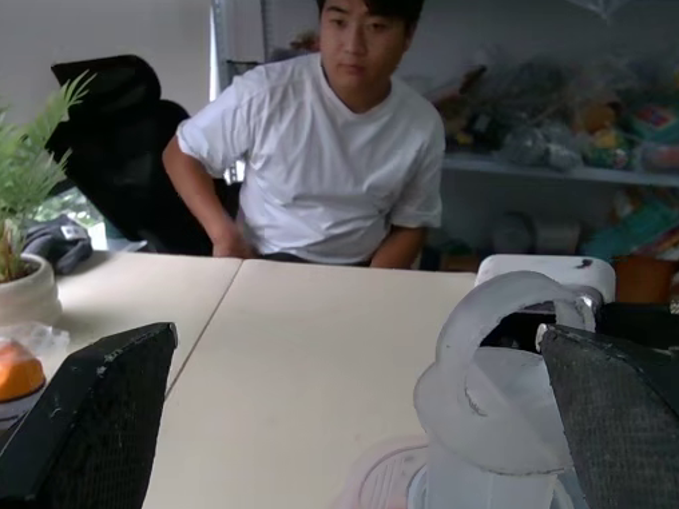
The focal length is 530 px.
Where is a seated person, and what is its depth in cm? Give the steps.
Position in the image: (328, 156)
Endpoints: (179, 125), (443, 125)
Size in the image = 443 - 179 = 264 px
True size ~ 48.3 cm
Depth = focal length * true size / size in the image = 530 * 48.3 / 264 = 97.0 cm
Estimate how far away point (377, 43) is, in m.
0.862
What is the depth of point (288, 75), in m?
0.925
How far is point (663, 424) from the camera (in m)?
0.067
